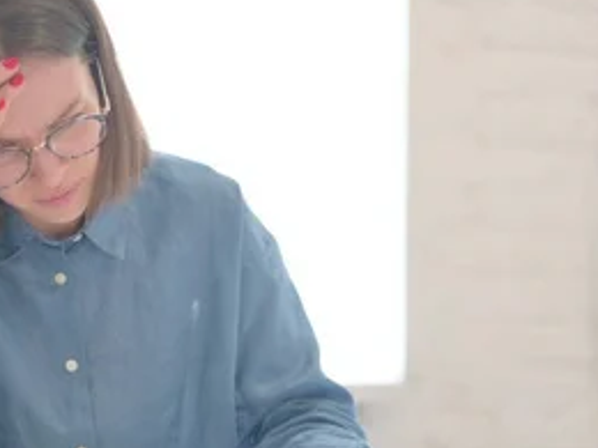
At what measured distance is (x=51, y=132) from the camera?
67.1 inches

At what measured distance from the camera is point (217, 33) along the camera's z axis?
3.03 metres

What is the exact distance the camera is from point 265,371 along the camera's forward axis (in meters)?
1.94

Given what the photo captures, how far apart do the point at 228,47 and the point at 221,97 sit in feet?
0.29

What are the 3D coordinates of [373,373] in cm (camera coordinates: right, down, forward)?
(13, 25, 296)

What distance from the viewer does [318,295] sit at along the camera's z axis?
3038 millimetres

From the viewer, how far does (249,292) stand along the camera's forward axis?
194 cm

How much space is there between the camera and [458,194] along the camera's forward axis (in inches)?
115

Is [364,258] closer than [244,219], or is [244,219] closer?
[244,219]

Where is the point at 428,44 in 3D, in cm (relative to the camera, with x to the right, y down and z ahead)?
(21, -30, 290)

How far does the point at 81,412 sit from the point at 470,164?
4.10 ft

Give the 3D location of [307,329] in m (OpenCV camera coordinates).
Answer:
(0.01, 0.12, 1.98)

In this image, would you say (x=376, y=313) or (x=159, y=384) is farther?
(x=376, y=313)

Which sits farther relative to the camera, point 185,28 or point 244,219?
point 185,28

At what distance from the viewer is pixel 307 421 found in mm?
1890

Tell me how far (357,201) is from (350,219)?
0.11 feet

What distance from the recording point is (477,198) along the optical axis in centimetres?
295

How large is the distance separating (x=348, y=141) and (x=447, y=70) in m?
0.22

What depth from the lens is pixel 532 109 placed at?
2986 mm

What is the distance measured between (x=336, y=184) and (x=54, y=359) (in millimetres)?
1228

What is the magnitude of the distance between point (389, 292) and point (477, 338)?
0.54ft
